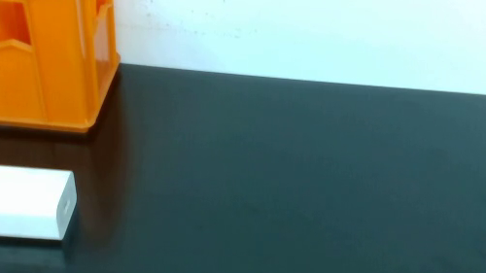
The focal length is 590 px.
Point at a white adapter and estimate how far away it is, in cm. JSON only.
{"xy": [19, 202], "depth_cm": 39.2}
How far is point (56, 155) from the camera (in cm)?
48.3
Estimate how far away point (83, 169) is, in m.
0.473
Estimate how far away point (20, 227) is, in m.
0.397
